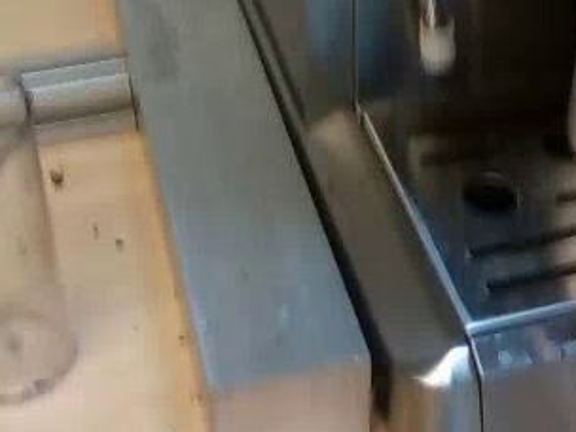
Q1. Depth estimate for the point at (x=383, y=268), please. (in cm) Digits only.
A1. 36.2

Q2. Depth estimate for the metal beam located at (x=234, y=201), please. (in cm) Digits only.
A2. 39.0

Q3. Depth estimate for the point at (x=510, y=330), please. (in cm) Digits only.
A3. 33.8

